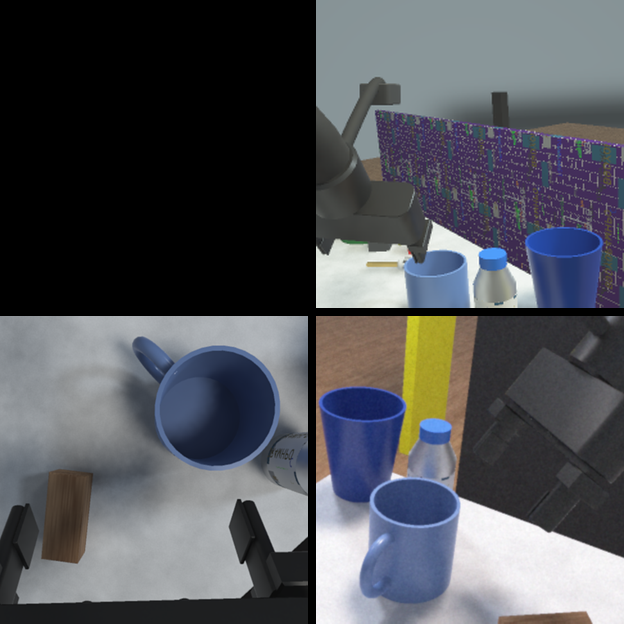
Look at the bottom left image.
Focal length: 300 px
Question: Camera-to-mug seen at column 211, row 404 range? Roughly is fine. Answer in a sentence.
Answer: The estimated depth of the mug seen at column 211, row 404 from the camera is 27 cm.

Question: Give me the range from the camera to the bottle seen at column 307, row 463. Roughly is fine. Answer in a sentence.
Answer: The depth of the bottle seen at column 307, row 463 is 19 cm.

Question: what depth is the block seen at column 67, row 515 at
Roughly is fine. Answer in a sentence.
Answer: The block seen at column 67, row 515 lies at roughly 25 cm from the camera.

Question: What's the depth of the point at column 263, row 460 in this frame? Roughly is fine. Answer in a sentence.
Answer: The camera's distance to the point at column 263, row 460 comes out to 27 cm.

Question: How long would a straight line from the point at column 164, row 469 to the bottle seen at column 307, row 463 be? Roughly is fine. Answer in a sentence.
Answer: The Euclidean distance from the point at column 164, row 469 to the bottle seen at column 307, row 463 measures 12 cm.

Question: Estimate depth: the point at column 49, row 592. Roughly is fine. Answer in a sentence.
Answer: The picture puts the point at column 49, row 592 at a depth of 28 cm.

